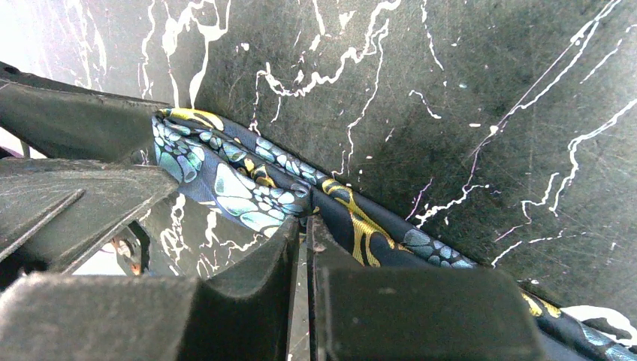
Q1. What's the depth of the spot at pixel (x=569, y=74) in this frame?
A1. 8.2cm

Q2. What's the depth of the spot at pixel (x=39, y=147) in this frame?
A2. 17.6cm

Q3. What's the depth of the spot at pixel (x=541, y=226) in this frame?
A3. 9.9cm

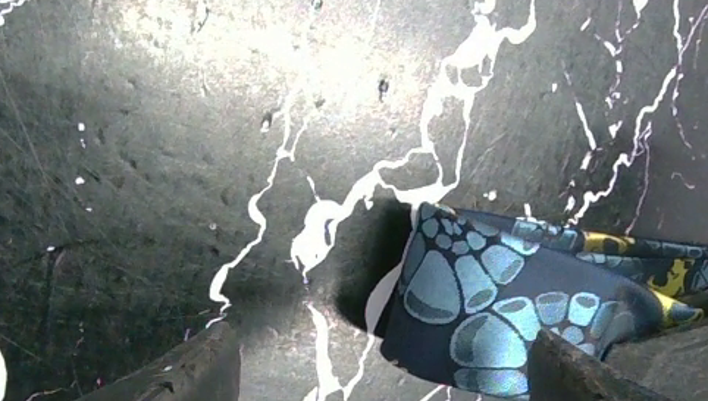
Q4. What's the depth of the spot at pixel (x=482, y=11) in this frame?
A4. 18.7cm

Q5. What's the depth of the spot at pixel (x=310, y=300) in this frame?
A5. 18.0cm

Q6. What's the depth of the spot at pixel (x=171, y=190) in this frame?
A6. 16.2cm

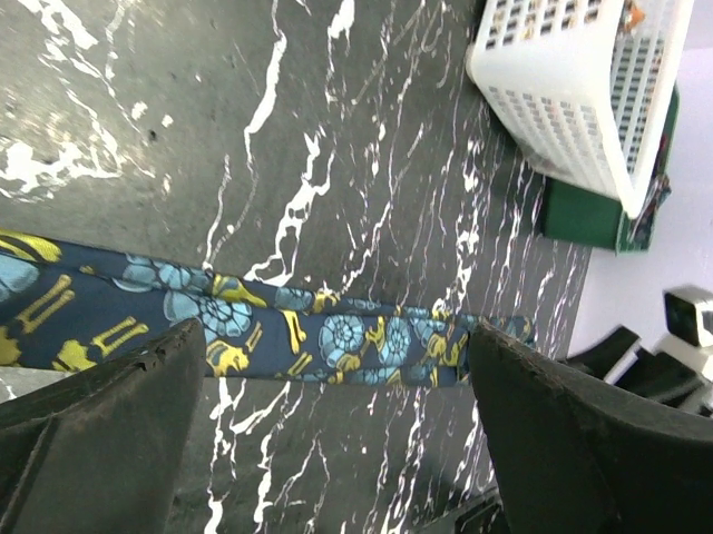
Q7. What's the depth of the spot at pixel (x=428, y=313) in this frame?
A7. 36.1cm

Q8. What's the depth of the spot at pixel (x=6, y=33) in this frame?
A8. 13.7cm

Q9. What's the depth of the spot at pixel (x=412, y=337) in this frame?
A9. 33.6cm

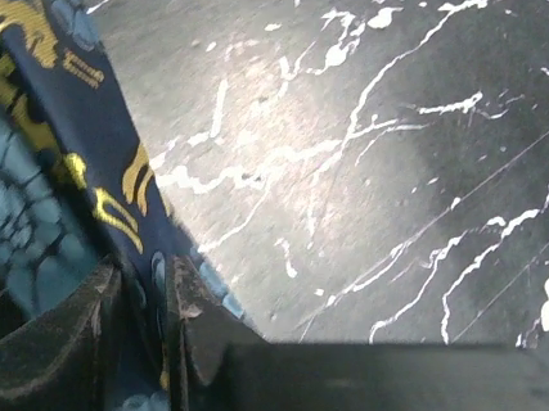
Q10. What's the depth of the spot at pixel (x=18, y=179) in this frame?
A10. 13.8cm

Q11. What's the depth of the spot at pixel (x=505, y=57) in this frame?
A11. 21.9cm

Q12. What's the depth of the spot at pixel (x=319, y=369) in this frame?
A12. 3.4cm

